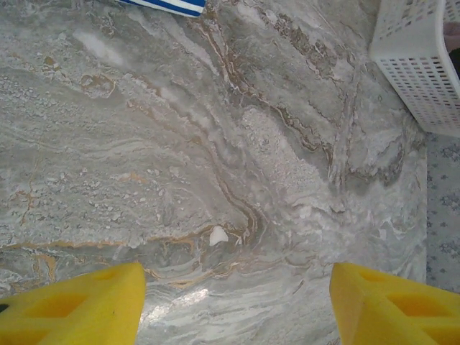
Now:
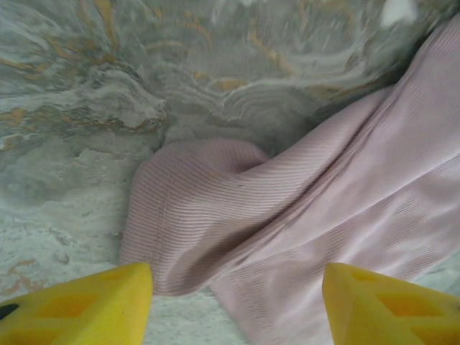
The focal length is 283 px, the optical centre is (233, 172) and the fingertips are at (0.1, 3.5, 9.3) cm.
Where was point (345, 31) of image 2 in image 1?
[189, 251]
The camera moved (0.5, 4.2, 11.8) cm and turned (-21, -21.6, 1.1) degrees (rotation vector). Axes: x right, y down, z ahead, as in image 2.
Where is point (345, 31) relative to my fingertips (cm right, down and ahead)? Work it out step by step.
In image 1: (189, 251)
Lens distortion: small
Corrected for the turn = (189, 251) rotated by (21, 21.6, -1.1) degrees = (299, 144)
Parallax in y = 144 - 31 = 113 px
Pixels from centre = 144 - 172 = -28 px
Depth = (focal length · move down - pixels from centre · move ahead) / parallax = (283 · 4.2 - (-28) · 11.8) / 113 = (1188.6 - (-330.4)) / 113 = 1519 / 113 = 13.4 cm
Right of the camera = (x - centre x) · depth / focal length = (345 - 233) · 13.4 / 283 = 5.3 cm
Down from the camera = (y - centre y) · depth / focal length = (31 - 172) · 13.4 / 283 = -6.7 cm
From the fingertips = (right, down, depth) - fingertips = (5.3, -6.7, 13.4) - (0.1, 3.5, 9.3) = (5.2, -10.2, 4.1) cm
Between the fingers? no
